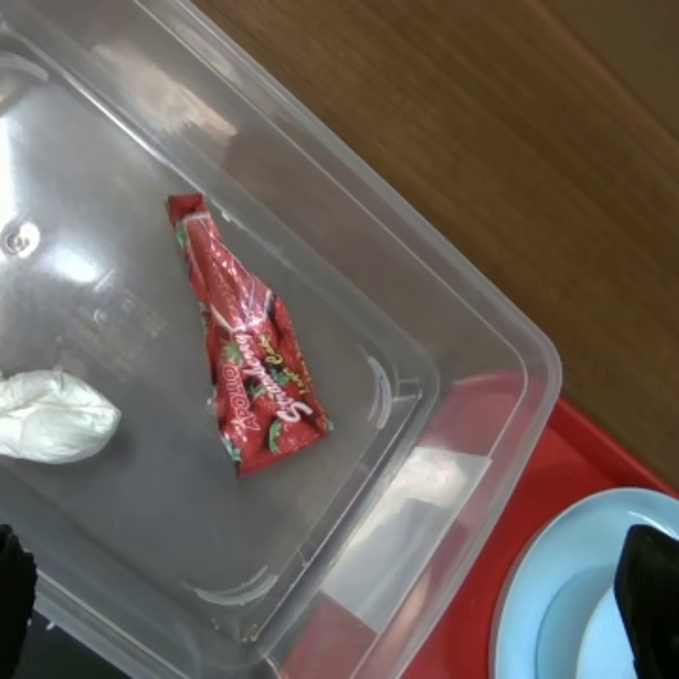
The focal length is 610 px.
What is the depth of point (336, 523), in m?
0.31
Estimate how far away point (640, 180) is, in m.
0.42
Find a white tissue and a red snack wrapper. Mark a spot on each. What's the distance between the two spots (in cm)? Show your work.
White tissue: pixel (49, 417), depth ~ 24.7 cm
Red snack wrapper: pixel (272, 415), depth ~ 29.6 cm
Gap across the image ~ 8.6 cm
Depth gap = 29.6 - 24.7 = 4.9 cm
Distance = sqrt(gap across the image**2 + depth gap**2) = sqrt(8.6**2 + 4.9**2) = 9.9 cm
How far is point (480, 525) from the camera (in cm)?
22.5
